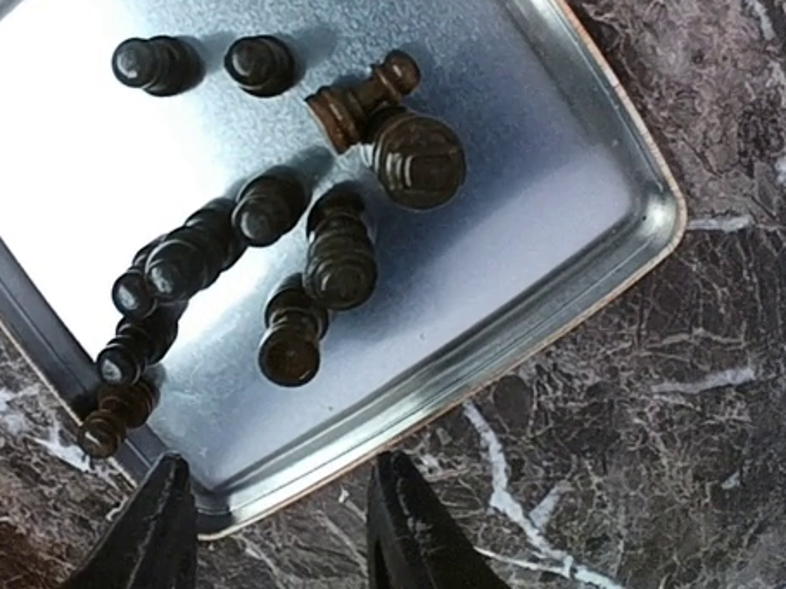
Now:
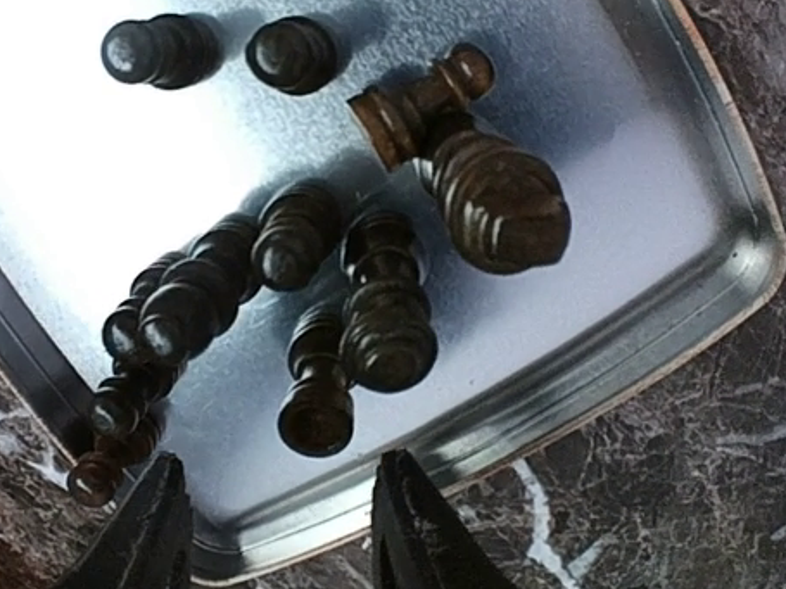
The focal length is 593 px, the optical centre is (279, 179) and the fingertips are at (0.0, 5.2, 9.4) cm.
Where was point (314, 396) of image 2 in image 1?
[287, 334]
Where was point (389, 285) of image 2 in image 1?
[341, 232]
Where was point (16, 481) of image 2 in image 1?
[23, 459]
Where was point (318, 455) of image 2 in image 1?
[291, 384]
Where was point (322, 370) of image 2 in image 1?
[292, 318]
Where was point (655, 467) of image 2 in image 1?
[597, 414]
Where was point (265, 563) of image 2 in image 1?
[250, 516]
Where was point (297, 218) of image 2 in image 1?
[268, 190]
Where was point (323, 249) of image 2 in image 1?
[290, 215]
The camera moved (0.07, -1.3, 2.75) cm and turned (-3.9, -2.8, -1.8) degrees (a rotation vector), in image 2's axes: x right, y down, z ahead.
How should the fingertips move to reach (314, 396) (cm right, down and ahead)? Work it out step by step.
Same point in image 1: (287, 334)
Lens distortion: small
Corrected for the turn = (287, 334) rotated by (3.9, 2.8, 1.8) degrees = (312, 292)
Shift in y = 292 - 396 = -104 px
Pixels from centre = 292 - 179 = 113 px
Depth = (focal length * move down - pixels from centre * move ahead) / shift = (593 * (-1.3) - 113 * 2.75) / (-104) = (-770.9 - 310.75) / (-104) = -1081.65 / (-104) = 10.4 cm
Right of the camera ~ 0.6 cm
Down from the camera ~ 4.0 cm
From the fingertips = (right, down, depth) - fingertips = (0.6, 4.0, 10.4) - (0.0, 5.2, 9.4) = (0.6, -1.2, 1.0) cm
Between the fingers? maybe
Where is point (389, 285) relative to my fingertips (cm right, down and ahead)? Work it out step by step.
Same point in image 1: (341, 232)
Lens distortion: small
Corrected for the turn = (341, 232) rotated by (3.9, 2.8, 1.8) degrees = (369, 194)
Shift in y = 194 - 285 = -91 px
Pixels from centre = 194 - 179 = 15 px
Depth = (focal length * move down - pixels from centre * move ahead) / shift = (593 * (-1.3) - 15 * 2.75) / (-91) = (-770.9 - 41.25) / (-91) = -812.15 / (-91) = 8.9 cm
Right of the camera = (x - centre x) * depth / focal length = (389 - 279) * 8.9 / 593 = 1.7 cm
Down from the camera = (y - centre y) * depth / focal length = (285 - 179) * 8.9 / 593 = 1.6 cm
From the fingertips = (right, down, depth) - fingertips = (1.7, 1.6, 8.9) - (0.0, 5.2, 9.4) = (1.7, -3.6, -0.5) cm
Between the fingers? no
